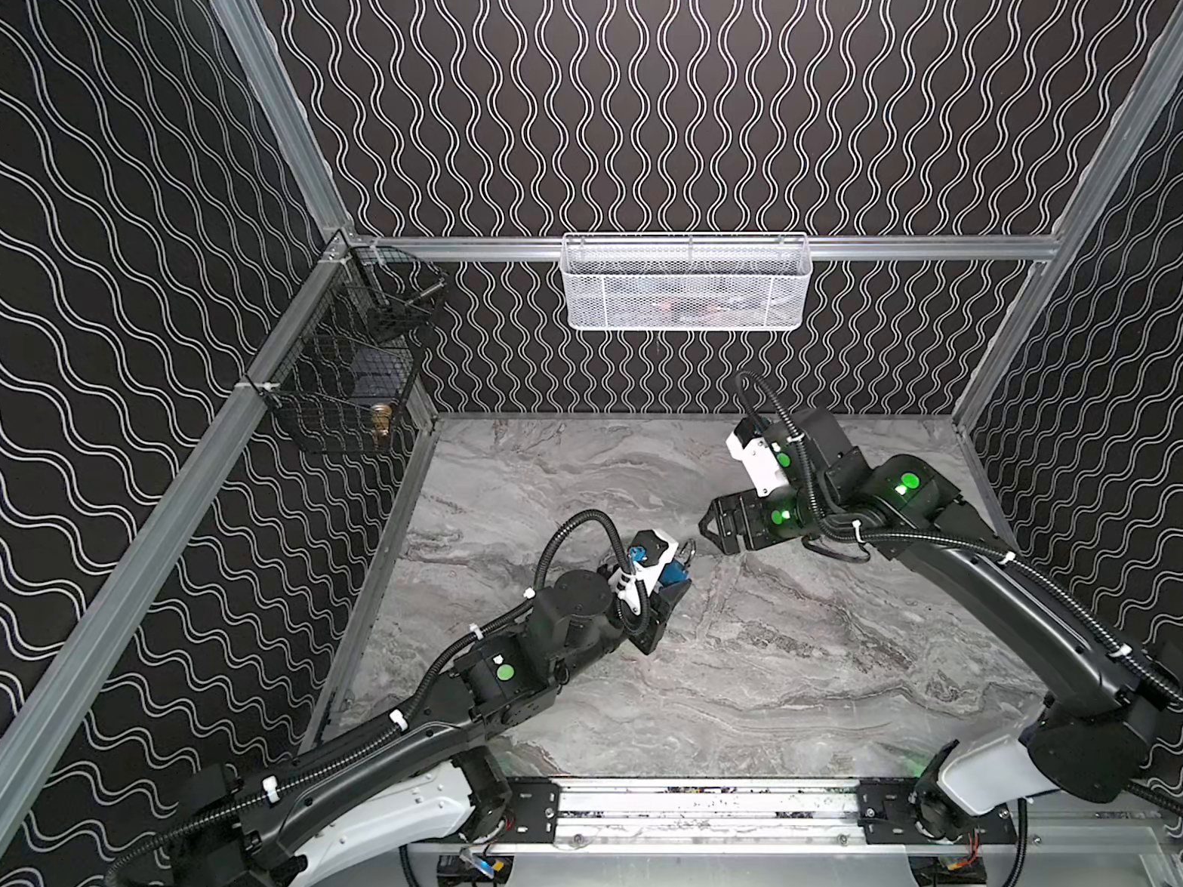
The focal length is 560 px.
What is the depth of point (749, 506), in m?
0.62
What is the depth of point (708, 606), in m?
0.95
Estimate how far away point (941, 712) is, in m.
0.85
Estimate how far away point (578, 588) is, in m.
0.54
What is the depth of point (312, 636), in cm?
87.4
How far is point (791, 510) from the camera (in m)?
0.59
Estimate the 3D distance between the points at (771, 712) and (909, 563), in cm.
46.6
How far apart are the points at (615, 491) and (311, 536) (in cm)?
50.6
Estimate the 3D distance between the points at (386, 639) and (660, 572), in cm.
56.1
